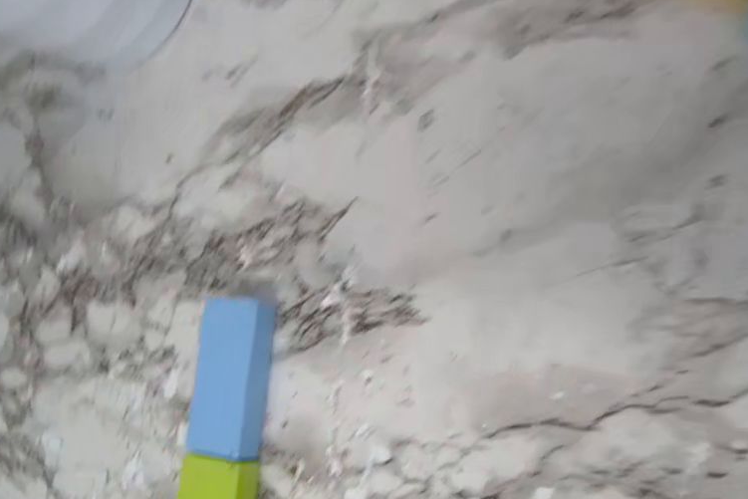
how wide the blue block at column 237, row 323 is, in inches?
1.2in
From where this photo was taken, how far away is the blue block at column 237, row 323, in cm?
27.7cm
